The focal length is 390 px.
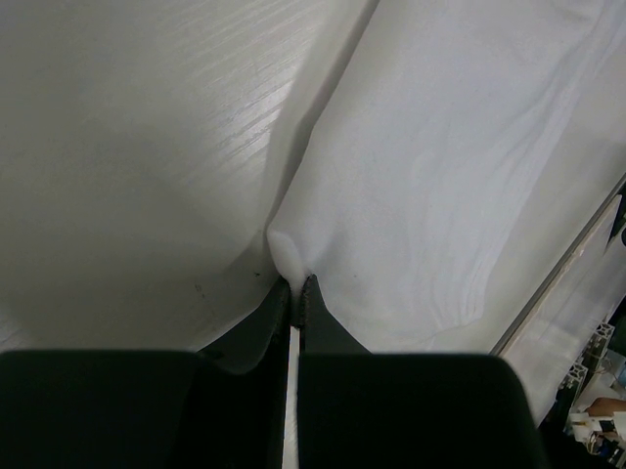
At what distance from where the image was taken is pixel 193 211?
0.366 feet

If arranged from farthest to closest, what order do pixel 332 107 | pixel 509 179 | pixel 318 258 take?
pixel 509 179, pixel 318 258, pixel 332 107

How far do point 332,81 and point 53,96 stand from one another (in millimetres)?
78

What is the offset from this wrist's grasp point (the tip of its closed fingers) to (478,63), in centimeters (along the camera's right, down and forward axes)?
(8.0, -9.4, 2.0)

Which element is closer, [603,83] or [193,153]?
[193,153]

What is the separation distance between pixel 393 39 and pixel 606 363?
91.3 centimetres

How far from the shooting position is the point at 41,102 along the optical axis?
8.0 cm

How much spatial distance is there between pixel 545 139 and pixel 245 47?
222mm

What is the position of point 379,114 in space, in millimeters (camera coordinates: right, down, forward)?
(24, -45, 140)

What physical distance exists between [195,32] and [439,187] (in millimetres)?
135

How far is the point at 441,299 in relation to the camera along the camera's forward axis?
0.241m

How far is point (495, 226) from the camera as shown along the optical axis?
250 millimetres

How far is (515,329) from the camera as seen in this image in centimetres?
38.9

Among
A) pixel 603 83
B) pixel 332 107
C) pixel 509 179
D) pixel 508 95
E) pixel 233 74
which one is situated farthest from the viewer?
pixel 603 83

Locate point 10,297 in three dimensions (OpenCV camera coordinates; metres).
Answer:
(-0.071, 0.014, 0.090)

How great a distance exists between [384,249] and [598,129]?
274 millimetres

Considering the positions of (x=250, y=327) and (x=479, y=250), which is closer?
(x=250, y=327)

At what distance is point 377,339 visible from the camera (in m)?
0.208

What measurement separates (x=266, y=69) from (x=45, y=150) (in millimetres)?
59

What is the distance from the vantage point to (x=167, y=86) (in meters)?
0.094

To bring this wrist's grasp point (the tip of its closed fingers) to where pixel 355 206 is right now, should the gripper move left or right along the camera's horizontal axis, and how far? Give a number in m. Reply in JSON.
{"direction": "right", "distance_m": 0.023}

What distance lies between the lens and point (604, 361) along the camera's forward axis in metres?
0.771

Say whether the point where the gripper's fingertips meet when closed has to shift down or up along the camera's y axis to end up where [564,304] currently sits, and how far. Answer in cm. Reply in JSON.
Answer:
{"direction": "down", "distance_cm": 6.8}

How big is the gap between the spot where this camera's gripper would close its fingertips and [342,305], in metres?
0.034

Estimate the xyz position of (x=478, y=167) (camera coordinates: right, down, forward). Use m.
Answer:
(0.090, -0.038, 0.207)

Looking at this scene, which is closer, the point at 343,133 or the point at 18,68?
the point at 18,68

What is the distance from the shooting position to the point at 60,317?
0.099 m
